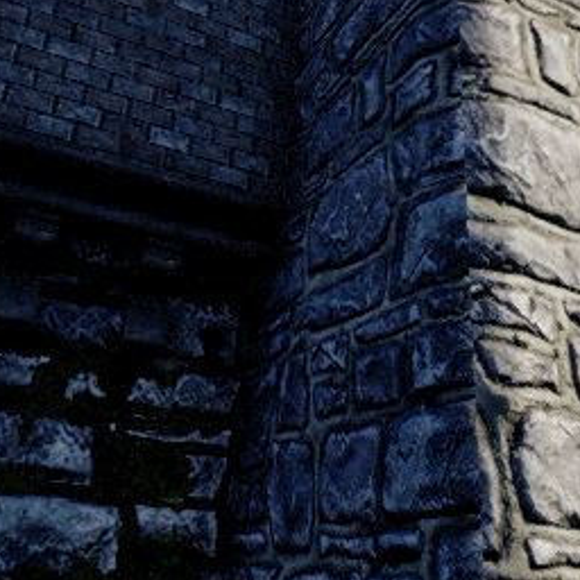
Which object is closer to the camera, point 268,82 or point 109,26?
point 109,26

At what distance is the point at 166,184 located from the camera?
5.96 m

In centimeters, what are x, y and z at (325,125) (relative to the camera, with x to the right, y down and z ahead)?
(30, -141, 601)

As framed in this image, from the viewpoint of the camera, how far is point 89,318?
596cm

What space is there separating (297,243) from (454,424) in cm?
257

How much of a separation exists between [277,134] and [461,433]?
3.73m

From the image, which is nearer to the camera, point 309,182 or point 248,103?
point 309,182

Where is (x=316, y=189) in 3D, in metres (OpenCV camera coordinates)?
(0.22, -0.85, 5.91)

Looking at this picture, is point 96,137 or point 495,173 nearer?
point 495,173

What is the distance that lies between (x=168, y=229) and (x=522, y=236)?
2993 mm

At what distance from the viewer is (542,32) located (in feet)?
15.7

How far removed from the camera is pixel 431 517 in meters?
3.78

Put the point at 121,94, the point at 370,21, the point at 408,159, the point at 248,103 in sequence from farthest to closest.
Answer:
the point at 248,103, the point at 121,94, the point at 370,21, the point at 408,159

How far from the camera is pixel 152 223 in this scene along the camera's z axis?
594 centimetres

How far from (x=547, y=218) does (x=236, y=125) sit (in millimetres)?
3188

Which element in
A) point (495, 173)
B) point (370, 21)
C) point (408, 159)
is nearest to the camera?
point (495, 173)

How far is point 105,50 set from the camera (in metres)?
6.10

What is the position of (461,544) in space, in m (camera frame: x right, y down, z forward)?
(0.83, 1.20, 3.64)

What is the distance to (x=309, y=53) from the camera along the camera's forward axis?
673 cm

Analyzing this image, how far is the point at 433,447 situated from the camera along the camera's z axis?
12.7ft

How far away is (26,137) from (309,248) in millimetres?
2354

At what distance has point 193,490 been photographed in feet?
19.6

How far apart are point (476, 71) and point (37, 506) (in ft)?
14.1
